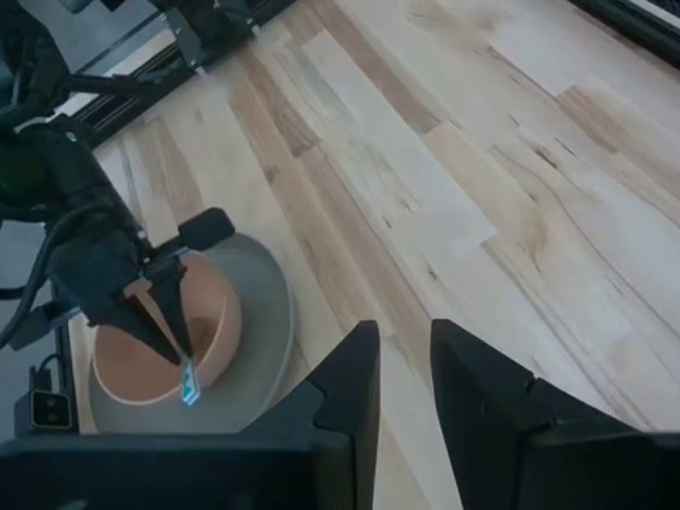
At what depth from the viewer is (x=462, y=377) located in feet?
0.26

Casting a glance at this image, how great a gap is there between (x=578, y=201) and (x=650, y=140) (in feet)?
0.28

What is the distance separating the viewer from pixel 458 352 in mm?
85

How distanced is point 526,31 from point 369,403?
0.56 metres

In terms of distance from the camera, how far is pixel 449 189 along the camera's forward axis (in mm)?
462

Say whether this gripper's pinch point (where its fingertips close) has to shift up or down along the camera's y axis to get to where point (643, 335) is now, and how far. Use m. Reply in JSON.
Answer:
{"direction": "down", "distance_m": 0.042}

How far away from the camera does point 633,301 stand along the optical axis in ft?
1.15

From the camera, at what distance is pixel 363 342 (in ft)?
0.30

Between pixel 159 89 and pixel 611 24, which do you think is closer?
pixel 611 24

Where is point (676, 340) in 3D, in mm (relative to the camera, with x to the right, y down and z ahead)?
(251, 64, 327)

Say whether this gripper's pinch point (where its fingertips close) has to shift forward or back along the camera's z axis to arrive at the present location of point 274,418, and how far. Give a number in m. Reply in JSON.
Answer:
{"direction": "back", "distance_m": 0.046}

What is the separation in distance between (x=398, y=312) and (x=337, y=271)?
82 millimetres

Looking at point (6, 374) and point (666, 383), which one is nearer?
point (666, 383)

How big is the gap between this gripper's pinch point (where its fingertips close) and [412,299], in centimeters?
32.5

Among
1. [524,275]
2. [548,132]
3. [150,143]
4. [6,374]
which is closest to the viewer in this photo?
[524,275]

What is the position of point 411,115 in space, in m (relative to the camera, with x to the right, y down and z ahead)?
(0.083, -0.160, 0.524)

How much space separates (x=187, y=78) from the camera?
74.3cm

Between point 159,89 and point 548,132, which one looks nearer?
point 548,132

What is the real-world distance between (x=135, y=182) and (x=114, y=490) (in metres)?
0.71

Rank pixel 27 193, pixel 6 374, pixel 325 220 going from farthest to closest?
pixel 6 374, pixel 325 220, pixel 27 193

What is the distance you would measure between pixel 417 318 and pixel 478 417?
35.1cm

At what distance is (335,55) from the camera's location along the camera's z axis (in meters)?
0.62

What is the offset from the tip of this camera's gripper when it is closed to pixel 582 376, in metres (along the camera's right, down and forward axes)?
(0.172, 0.074, 0.235)

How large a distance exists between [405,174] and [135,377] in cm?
33.7

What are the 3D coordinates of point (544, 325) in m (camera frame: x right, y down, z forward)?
(0.169, 0.058, 0.370)

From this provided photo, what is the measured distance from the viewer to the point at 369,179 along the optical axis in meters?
0.51

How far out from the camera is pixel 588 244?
0.38m
